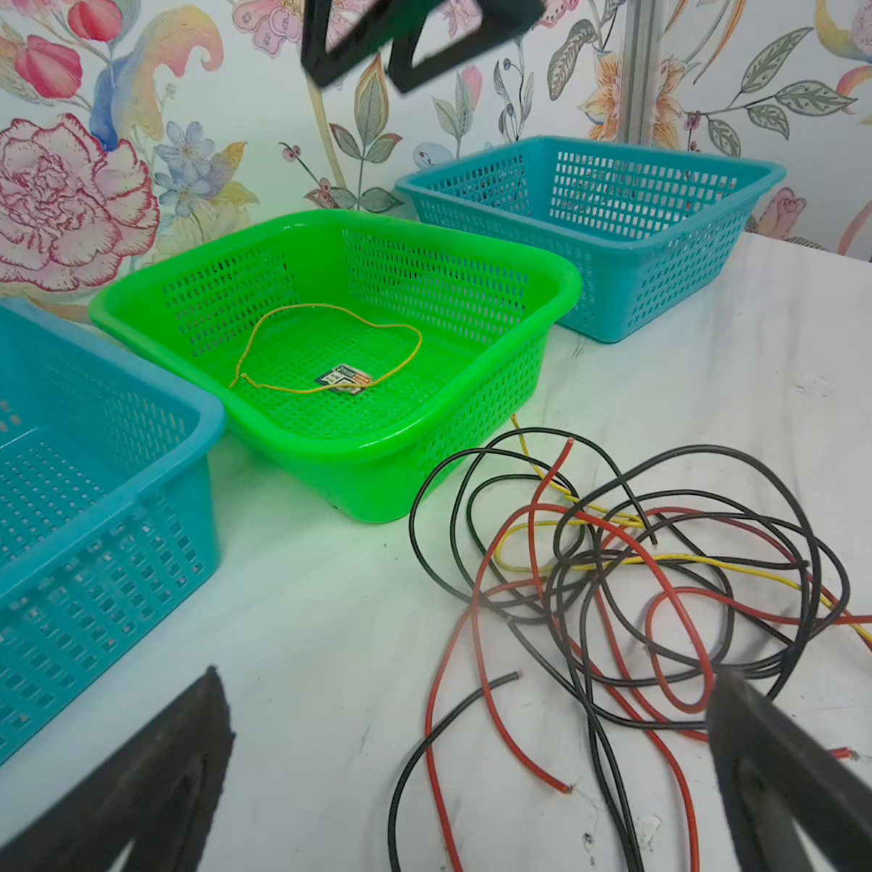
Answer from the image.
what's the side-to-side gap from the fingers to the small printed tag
left: 10.7 centimetres
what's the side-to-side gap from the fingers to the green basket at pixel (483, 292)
right: 1.3 centimetres
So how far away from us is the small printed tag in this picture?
~44.8 centimetres
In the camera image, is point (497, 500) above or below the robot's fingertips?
above
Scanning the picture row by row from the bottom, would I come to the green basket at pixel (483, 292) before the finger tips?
no
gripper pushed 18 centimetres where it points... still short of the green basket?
yes
